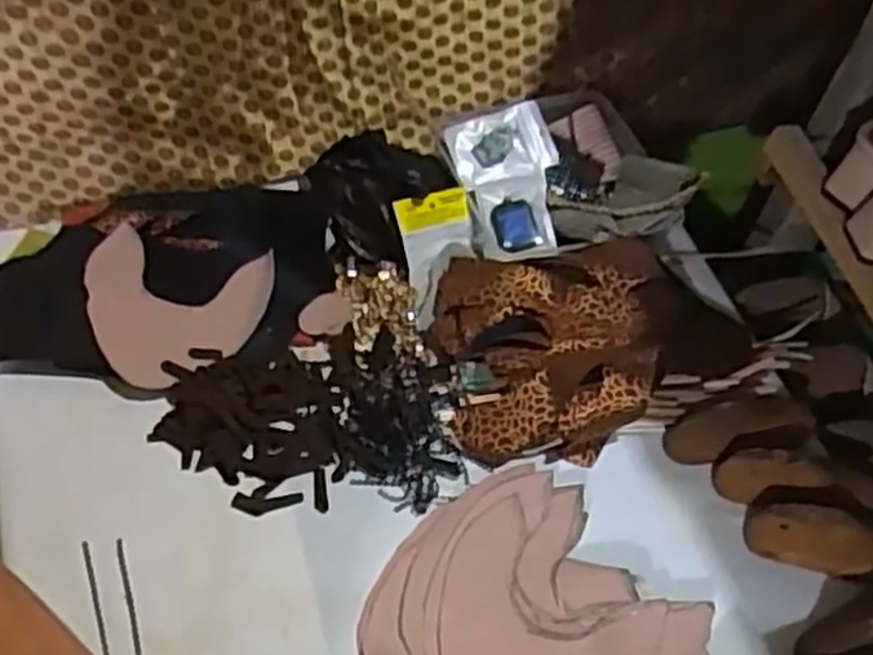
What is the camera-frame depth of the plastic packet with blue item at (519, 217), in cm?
84.4
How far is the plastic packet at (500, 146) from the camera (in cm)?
87.5
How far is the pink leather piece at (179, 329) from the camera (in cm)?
78.7
